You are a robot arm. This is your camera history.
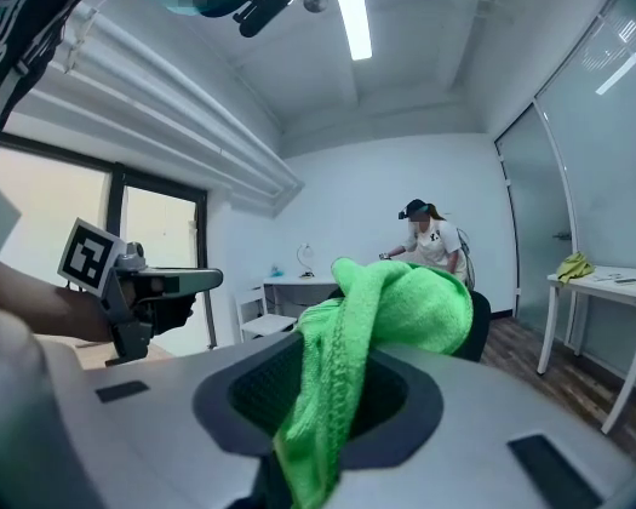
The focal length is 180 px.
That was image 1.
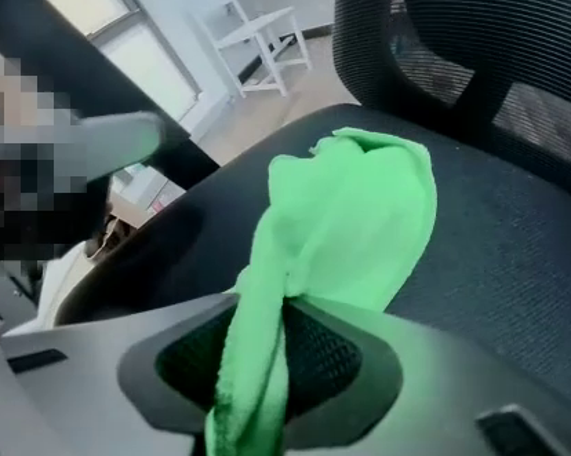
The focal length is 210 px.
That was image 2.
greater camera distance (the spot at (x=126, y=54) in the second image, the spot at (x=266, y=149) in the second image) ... The spot at (x=126, y=54) in the second image
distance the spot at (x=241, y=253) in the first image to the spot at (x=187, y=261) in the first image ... 0.60 metres
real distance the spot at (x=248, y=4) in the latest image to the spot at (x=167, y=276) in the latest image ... 2.03 metres
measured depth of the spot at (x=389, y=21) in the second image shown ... 0.13 metres
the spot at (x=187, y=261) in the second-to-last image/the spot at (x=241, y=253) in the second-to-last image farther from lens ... The spot at (x=241, y=253) in the second-to-last image
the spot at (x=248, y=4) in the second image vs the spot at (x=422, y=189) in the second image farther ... The spot at (x=248, y=4) in the second image
